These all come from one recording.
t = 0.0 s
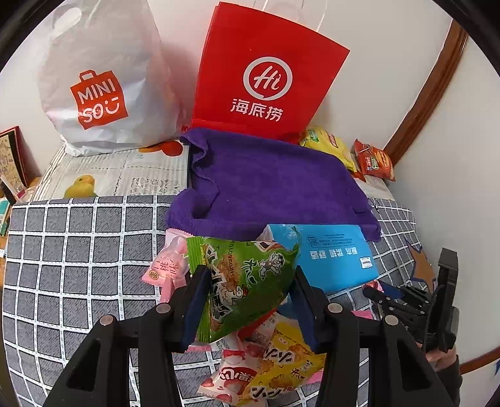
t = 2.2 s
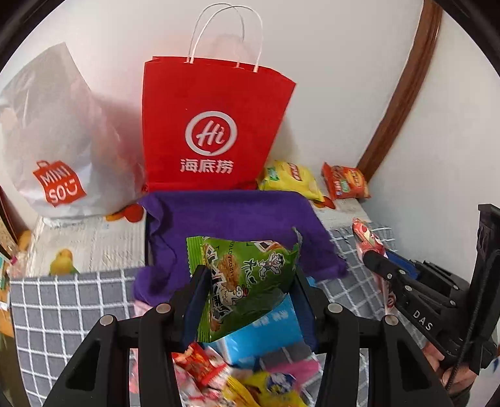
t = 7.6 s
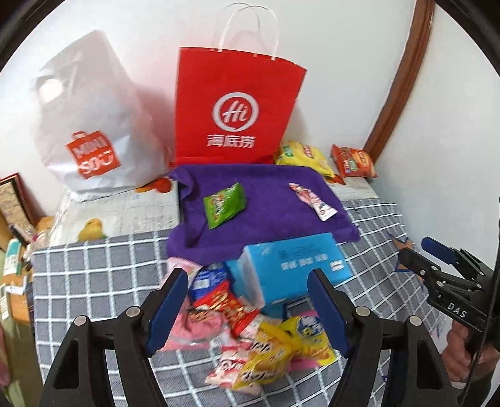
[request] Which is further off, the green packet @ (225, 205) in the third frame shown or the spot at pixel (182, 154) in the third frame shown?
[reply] The spot at pixel (182, 154) in the third frame shown
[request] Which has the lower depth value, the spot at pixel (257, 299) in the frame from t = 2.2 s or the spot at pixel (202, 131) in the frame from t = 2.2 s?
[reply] The spot at pixel (257, 299) in the frame from t = 2.2 s
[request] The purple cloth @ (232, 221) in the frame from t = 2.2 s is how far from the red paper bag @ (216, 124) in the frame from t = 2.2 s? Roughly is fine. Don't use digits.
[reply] Seven inches
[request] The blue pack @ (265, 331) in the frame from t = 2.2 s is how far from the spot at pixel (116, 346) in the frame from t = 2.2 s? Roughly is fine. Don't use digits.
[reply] Eight inches
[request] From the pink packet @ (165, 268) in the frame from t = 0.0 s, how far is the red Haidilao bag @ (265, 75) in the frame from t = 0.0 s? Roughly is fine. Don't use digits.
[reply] Twelve inches
